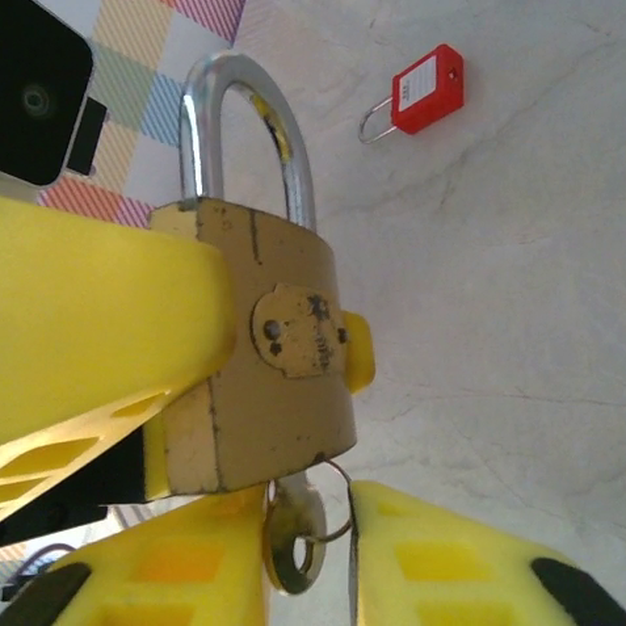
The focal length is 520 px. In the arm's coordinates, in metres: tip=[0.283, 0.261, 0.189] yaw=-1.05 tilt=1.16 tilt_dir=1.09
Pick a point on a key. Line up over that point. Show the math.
Key: at (305, 541)
Where the gripper would land: (309, 507)
Offset right in the image ≈ -0.002 m
Offset up in the image ≈ -0.005 m
Image right, in the arm's axes = (cos(yaw), sin(yaw)) = (cos(-1.05), sin(-1.05)) = (0.498, -0.867)
Image up, in the arm's axes = (-sin(yaw), cos(yaw)) = (0.867, 0.498)
Move = offset right · image right + offset up · image up = -0.002 · (0.498, -0.867) + (-0.005) · (0.867, 0.498) = (-0.005, -0.001) m
Goal = tip + move = (0.283, 0.261) + (-0.005, -0.001) = (0.278, 0.260) m
Distance to move = √((-0.005)² + (-0.001)²) = 0.005 m
Lined up before the move (within 0.02 m)? 0.005 < 0.02, so yes
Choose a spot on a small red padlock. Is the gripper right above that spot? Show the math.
Small red padlock: at (425, 91)
Where the gripper would land: (309, 507)
Offset right in the image ≈ -0.062 m, after correcting for the viewing angle (in raw pixels, the point is right of the landing spot)
Offset up in the image ≈ 0.258 m
Image right, in the arm's axes = (cos(yaw), sin(yaw)) = (cos(-1.05), sin(-1.05)) = (0.498, -0.867)
Image up, in the arm's axes = (-sin(yaw), cos(yaw)) = (0.867, 0.498)
Move = offset right · image right + offset up · image up = -0.062 · (0.498, -0.867) + 0.258 · (0.867, 0.498) = (0.193, 0.182) m
Goal = tip + move = (0.283, 0.261) + (0.193, 0.182) = (0.476, 0.443) m
Distance to move = √(0.193² + 0.182²) = 0.265 m
Lined up (within 0.02 m)? 0.265 ≥ 0.02, so no
